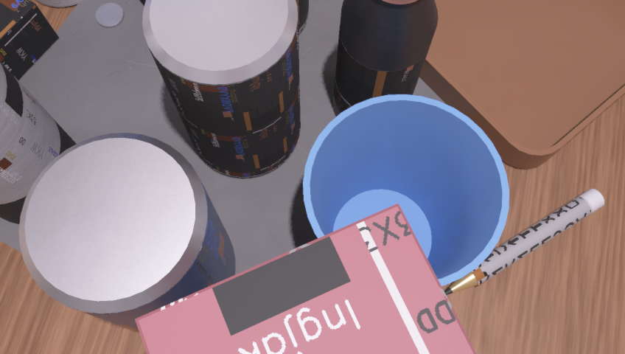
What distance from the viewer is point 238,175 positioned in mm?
353

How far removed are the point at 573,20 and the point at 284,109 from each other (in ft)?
0.71

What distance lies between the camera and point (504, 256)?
0.34 metres

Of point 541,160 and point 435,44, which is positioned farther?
point 435,44

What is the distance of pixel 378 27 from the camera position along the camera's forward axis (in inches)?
10.57

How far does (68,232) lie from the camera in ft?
0.77

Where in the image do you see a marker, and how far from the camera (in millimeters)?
(531, 239), 339 millimeters

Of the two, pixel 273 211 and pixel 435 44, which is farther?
pixel 435 44

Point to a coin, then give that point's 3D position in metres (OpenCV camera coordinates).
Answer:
(109, 15), at (-0.131, -0.105, 0.394)

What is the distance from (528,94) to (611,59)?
0.199ft

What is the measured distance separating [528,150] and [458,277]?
0.13 metres

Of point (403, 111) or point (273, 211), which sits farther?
point (273, 211)

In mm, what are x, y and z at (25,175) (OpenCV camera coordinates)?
(-141, -1, 300)

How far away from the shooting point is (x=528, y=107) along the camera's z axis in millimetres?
374

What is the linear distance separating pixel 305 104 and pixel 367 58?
96mm

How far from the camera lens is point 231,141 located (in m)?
0.30

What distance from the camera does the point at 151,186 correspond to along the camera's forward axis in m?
0.24

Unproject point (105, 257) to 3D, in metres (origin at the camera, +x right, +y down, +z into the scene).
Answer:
(-0.079, 0.030, 0.232)

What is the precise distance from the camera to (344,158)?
0.30 m
